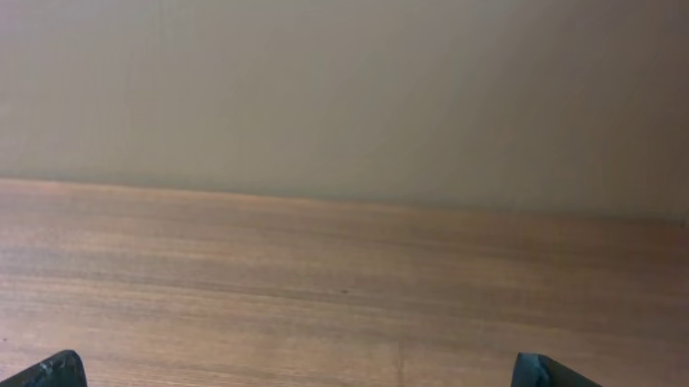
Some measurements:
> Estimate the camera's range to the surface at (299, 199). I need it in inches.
24.6 inches
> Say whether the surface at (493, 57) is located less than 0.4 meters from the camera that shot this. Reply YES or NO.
NO
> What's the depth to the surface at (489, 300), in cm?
44.6 centimeters
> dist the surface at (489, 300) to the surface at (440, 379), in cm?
12.7 centimeters
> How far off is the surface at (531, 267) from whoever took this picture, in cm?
51.3 centimeters
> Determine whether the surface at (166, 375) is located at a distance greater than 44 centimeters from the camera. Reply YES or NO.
NO
